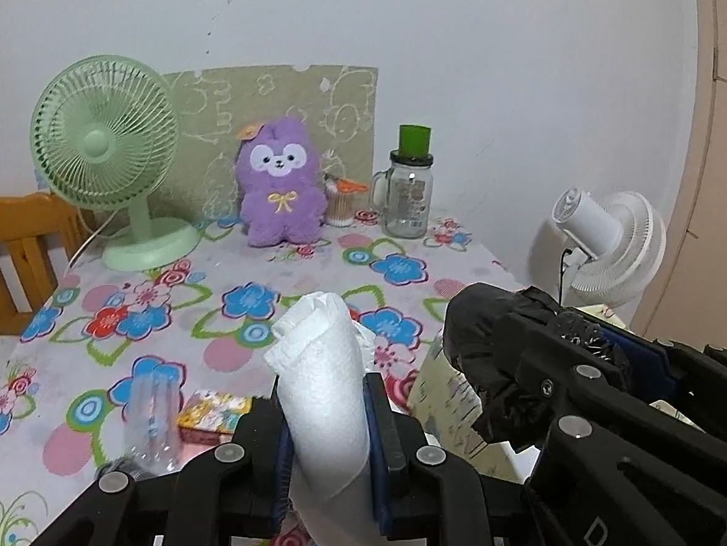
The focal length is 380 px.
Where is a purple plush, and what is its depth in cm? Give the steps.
Position in the image: (278, 162)
Edge pixels: (240, 186), (318, 177)
Apparent span = √((318 - 240)² + (186 - 177)²) = 79 px
Physical span ≈ 12.9 cm
Depth = focal length · physical span / apparent span = 380 · 12.9 / 79 = 62.1 cm
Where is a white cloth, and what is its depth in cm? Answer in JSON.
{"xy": [322, 354], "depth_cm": 8.9}
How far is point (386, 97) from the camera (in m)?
0.64
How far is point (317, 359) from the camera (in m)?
0.09
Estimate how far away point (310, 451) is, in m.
0.08
